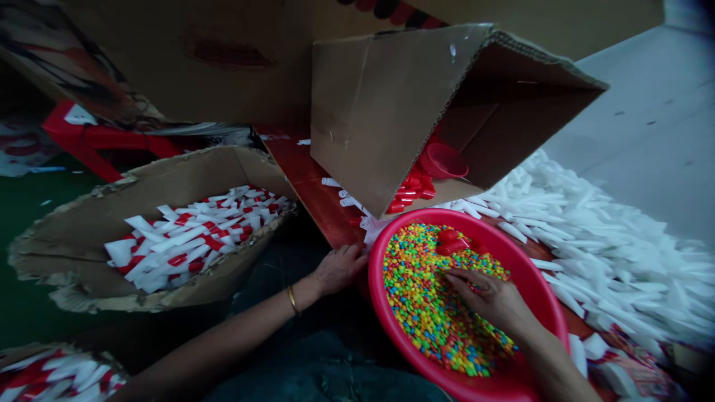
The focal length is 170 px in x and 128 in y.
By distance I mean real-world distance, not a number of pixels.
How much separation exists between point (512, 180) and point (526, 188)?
55 millimetres

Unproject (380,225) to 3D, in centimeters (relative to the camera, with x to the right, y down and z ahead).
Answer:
(6.5, 7.1, 37.1)

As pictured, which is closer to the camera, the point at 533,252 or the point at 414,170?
the point at 414,170

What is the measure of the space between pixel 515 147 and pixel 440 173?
16.3 cm

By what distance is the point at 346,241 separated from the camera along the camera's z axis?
1.254 ft

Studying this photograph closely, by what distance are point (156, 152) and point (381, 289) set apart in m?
1.101

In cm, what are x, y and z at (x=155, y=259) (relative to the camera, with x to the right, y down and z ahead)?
(-51.0, 20.5, 45.9)

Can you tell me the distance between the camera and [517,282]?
0.339 m

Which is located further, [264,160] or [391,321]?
[264,160]

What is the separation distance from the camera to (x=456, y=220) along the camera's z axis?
380mm

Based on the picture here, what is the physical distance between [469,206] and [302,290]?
1.839 ft

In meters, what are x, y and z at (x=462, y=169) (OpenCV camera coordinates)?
(0.328, -0.118, 0.506)

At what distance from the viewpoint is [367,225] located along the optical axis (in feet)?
1.234

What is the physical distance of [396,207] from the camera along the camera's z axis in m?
0.313

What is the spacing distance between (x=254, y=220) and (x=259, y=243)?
0.677 feet

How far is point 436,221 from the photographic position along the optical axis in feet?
1.302

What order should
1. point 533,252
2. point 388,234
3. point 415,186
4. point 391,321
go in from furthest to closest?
point 533,252
point 415,186
point 388,234
point 391,321

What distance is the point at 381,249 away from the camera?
10.67 inches

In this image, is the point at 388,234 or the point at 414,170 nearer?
the point at 388,234

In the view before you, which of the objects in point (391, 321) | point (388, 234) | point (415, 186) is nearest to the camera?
point (391, 321)

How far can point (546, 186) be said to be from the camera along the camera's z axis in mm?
631

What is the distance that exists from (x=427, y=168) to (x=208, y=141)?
1378 mm

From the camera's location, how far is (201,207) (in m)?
0.626
